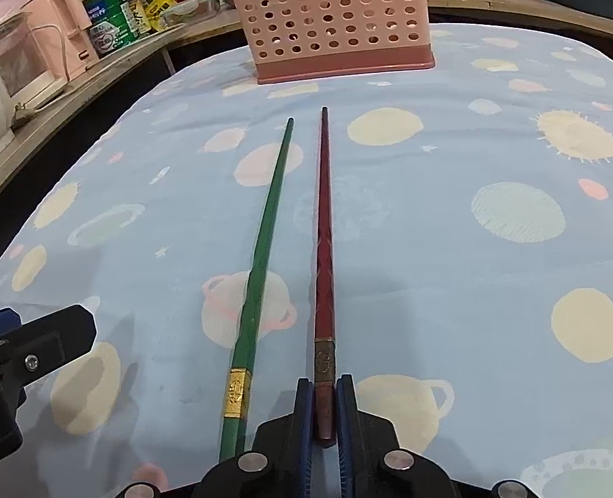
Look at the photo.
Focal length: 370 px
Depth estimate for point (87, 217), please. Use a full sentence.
The distance from the camera to point (87, 217) is 26.7 centimeters.
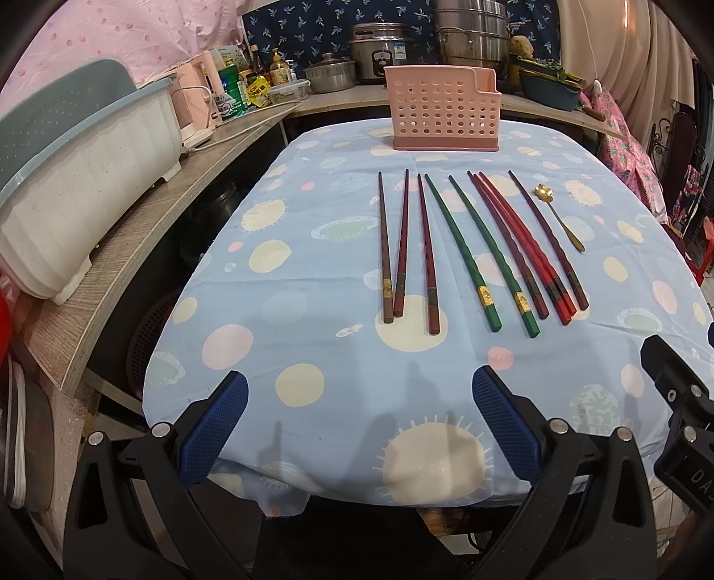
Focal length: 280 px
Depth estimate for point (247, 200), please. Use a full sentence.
The distance from the camera to point (247, 200) is 37.5 centimeters.
